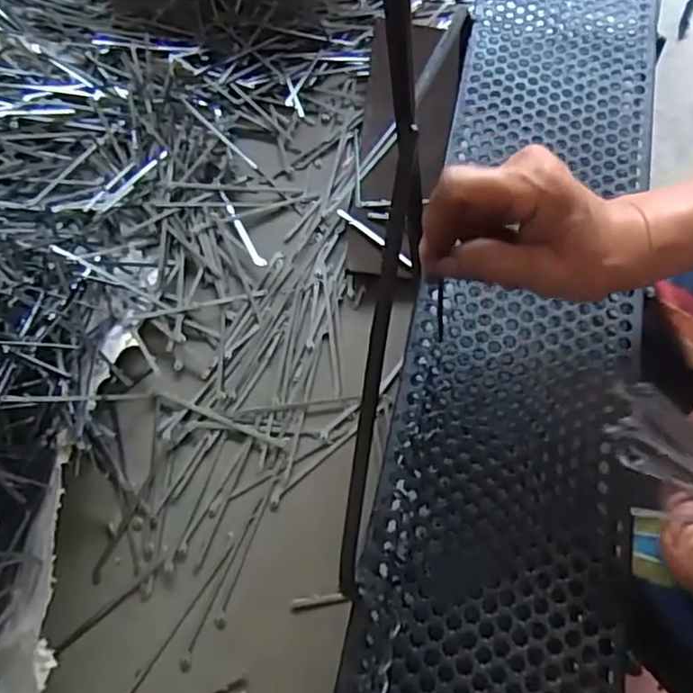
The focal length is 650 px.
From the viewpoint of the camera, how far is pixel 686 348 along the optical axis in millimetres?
481

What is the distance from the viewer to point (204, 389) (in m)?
0.511

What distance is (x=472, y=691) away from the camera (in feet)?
1.173

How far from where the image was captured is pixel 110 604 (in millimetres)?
479

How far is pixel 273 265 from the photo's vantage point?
535 millimetres

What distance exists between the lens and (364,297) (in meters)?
0.524

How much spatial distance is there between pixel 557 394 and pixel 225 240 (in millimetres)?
299

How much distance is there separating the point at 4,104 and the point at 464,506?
53.4cm

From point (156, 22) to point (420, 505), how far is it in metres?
0.521

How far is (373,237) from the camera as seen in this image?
1.706ft

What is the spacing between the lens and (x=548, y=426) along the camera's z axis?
15.58 inches

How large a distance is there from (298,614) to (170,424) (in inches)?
6.35

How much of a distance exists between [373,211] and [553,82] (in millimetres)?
174

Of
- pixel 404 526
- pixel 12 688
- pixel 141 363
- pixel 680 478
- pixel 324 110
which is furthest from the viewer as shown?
pixel 324 110

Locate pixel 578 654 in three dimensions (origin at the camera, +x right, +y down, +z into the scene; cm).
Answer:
(12.2, 15.6, 35.1)

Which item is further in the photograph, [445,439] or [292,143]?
[292,143]

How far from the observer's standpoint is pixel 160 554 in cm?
48.4

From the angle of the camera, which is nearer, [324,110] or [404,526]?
[404,526]

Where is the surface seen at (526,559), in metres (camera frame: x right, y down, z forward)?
(0.102, 0.115, 0.372)

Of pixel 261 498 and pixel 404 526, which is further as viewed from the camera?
pixel 261 498

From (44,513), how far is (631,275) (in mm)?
397

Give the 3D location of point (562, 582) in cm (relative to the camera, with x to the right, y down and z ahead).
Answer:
(11.9, 12.5, 36.4)

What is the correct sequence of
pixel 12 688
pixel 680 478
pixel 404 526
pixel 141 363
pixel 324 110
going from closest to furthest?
pixel 680 478
pixel 404 526
pixel 12 688
pixel 141 363
pixel 324 110
